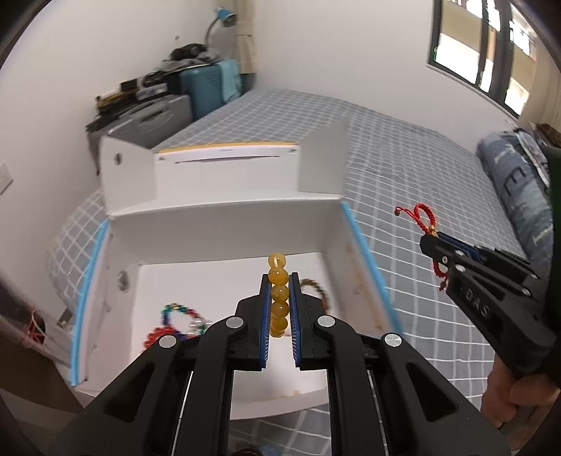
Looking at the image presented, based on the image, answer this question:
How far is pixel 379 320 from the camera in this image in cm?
20.3

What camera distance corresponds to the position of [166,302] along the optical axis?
0.284m

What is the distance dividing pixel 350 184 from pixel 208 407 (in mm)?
579

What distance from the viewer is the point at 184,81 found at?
0.752 metres

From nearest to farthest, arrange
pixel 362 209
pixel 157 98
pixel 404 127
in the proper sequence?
pixel 362 209
pixel 157 98
pixel 404 127

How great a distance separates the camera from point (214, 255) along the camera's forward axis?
0.334m

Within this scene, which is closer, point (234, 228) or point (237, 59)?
point (234, 228)

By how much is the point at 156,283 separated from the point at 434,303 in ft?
1.598

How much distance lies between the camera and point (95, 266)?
0.188 m

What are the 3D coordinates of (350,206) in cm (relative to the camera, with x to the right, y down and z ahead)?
(16.7, -5.7, 48.4)

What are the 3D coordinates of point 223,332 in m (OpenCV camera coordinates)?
(-0.020, 0.038, 0.071)

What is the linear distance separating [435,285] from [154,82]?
122.1 cm

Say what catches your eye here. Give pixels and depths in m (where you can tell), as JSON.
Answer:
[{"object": "blue pillow", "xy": [515, 196]}, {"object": "amber bead bracelet", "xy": [278, 295]}, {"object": "open white box", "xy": [224, 225], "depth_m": 0.289}]

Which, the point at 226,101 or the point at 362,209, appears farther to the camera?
the point at 226,101

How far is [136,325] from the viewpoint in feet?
0.824

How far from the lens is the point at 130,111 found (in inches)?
23.66

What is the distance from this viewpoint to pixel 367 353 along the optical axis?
2.55 inches

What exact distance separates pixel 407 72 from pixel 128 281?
1373mm
